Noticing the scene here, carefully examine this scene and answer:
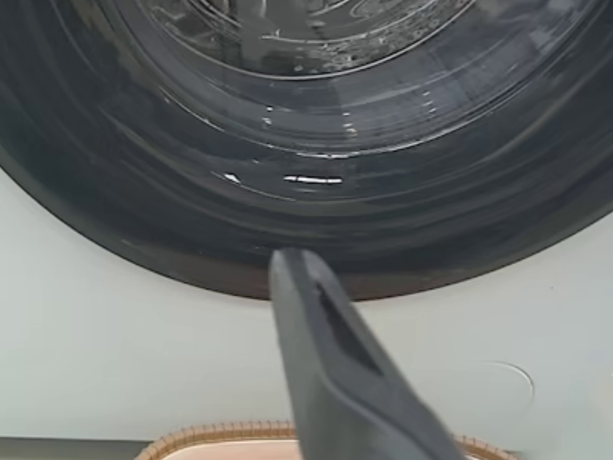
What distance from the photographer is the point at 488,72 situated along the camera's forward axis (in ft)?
1.687

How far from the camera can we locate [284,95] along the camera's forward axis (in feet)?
1.592

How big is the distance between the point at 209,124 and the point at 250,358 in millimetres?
207

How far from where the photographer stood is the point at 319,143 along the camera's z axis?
48.9cm

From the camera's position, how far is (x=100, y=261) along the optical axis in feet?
1.654

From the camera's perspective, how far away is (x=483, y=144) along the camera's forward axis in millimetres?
512

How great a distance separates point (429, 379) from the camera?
63.3 cm

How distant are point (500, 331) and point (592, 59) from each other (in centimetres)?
21.9

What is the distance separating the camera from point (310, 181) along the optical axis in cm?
48.6

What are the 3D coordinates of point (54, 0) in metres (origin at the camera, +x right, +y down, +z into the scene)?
(-0.134, -0.125, 0.384)

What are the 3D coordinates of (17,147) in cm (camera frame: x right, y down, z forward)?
(-17.0, -5.0, 42.1)

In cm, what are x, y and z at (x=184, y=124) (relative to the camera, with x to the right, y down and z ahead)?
(-7.3, -6.4, 45.0)

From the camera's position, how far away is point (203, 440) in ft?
1.569

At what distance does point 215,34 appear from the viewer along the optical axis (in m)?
0.460

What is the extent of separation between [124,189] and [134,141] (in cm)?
3.1
